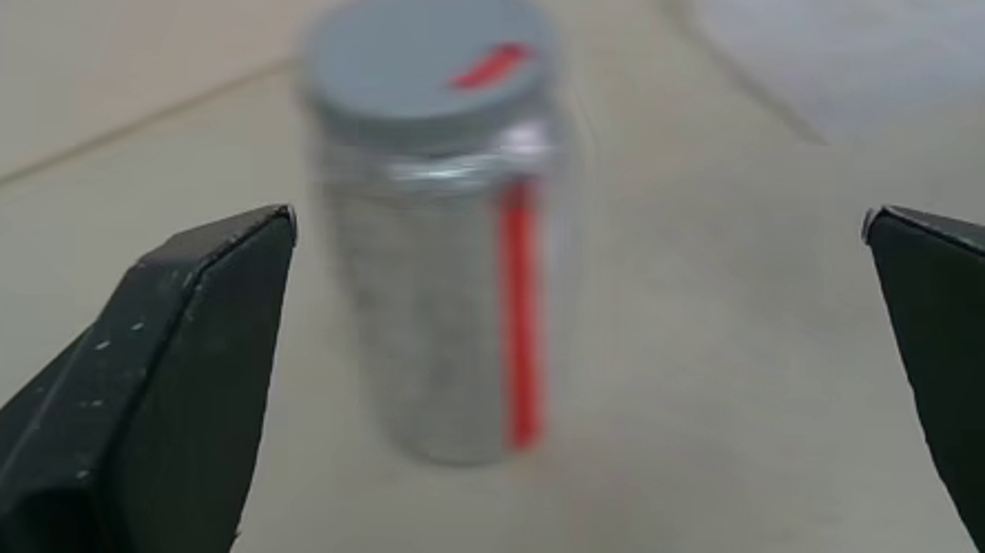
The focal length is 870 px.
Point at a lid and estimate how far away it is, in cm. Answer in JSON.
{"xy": [423, 65], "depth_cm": 16.2}
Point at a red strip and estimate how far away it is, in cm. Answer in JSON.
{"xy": [507, 54], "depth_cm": 16.5}
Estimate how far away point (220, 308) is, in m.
0.078
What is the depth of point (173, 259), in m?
0.078
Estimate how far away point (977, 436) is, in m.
0.082
